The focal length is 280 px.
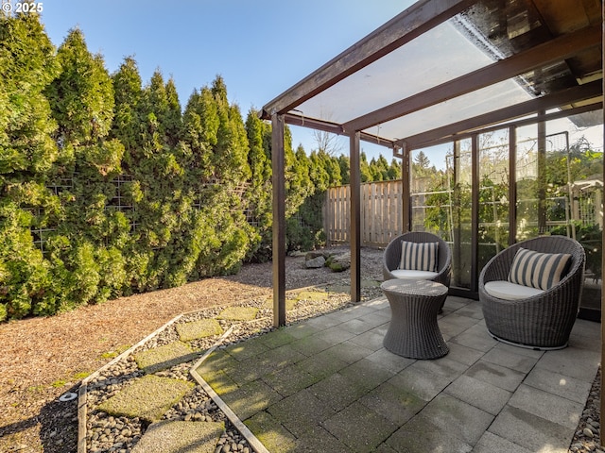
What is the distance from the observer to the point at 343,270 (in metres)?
6.23

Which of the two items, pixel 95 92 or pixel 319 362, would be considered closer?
pixel 319 362

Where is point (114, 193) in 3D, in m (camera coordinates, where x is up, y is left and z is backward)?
(0.49, 2.83, -4.26)

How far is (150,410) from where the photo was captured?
182cm

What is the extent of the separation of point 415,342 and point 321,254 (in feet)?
15.4

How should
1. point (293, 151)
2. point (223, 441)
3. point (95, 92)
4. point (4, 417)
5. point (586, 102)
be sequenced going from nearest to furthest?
point (223, 441) → point (4, 417) → point (586, 102) → point (95, 92) → point (293, 151)

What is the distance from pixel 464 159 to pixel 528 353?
8.92ft

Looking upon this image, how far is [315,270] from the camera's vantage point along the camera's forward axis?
6.38 meters

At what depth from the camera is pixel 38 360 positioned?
255 cm

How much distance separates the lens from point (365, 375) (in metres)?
2.15

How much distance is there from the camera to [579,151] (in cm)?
322

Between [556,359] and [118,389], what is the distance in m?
3.47

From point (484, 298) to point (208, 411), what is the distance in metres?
2.64

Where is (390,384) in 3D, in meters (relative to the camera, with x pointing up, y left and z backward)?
(-1.13, -0.63, -2.02)

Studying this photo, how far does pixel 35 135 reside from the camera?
132 inches

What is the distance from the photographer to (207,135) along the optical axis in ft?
17.2

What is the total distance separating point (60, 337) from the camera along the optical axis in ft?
9.89

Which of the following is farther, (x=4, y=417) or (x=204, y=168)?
(x=204, y=168)

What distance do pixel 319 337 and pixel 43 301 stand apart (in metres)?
3.49

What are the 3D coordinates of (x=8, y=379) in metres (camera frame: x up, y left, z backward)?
(-1.24, 2.37, -2.28)

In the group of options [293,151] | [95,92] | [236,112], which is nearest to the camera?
[95,92]

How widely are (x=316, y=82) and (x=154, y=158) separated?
10.5ft

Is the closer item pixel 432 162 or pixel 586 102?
pixel 586 102
